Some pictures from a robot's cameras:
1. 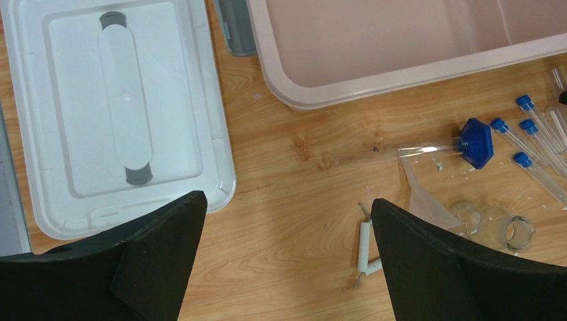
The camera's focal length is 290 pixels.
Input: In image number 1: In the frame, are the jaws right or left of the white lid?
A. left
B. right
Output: B
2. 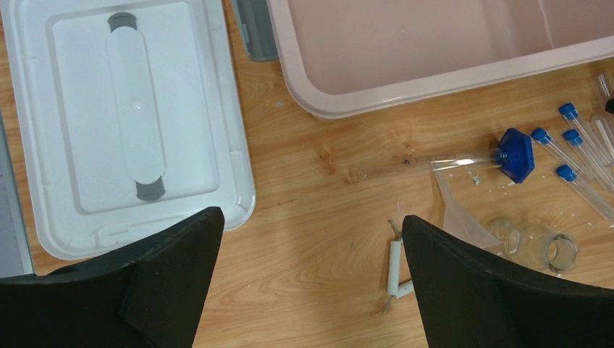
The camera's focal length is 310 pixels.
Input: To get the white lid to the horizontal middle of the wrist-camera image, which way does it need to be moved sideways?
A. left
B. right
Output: B
